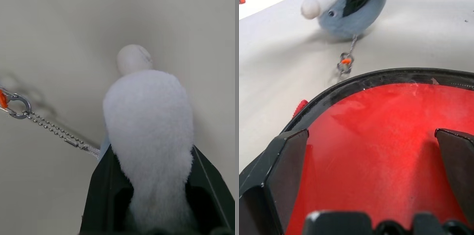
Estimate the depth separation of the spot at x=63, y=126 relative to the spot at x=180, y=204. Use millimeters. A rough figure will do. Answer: 56
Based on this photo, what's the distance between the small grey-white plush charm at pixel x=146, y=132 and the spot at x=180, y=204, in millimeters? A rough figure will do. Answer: 26
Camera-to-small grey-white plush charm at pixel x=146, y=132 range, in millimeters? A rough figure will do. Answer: 63
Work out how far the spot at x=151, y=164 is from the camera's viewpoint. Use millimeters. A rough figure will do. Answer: 63
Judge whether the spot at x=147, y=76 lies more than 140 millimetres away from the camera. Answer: nope
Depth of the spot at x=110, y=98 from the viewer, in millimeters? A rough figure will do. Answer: 70
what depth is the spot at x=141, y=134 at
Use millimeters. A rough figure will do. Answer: 63
